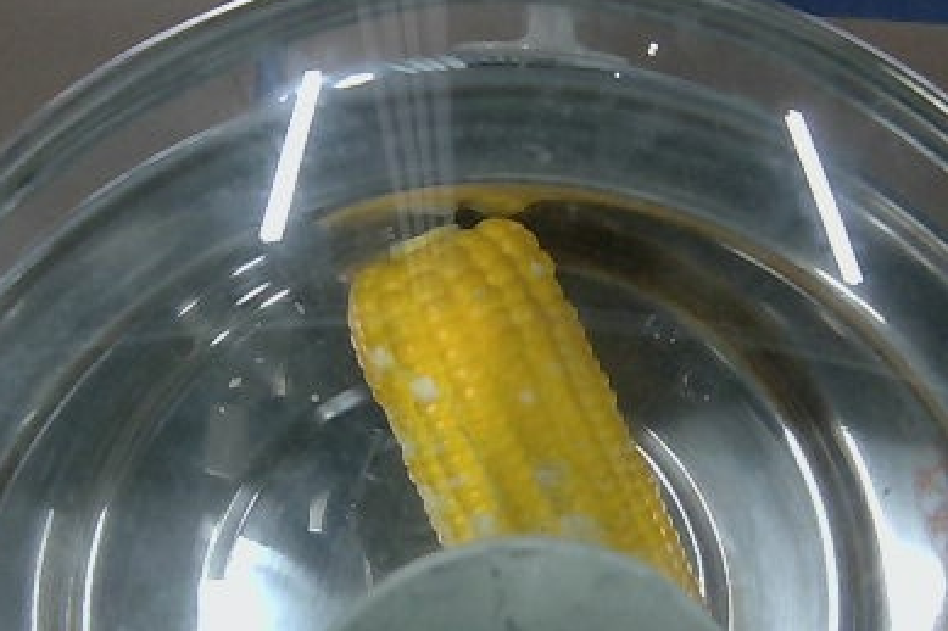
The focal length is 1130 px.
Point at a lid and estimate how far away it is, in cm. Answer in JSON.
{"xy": [32, 512], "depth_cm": 21.1}
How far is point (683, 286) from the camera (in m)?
0.249
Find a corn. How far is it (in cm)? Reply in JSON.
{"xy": [505, 391], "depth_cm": 22.8}
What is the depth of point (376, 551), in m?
0.290
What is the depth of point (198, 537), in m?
0.264
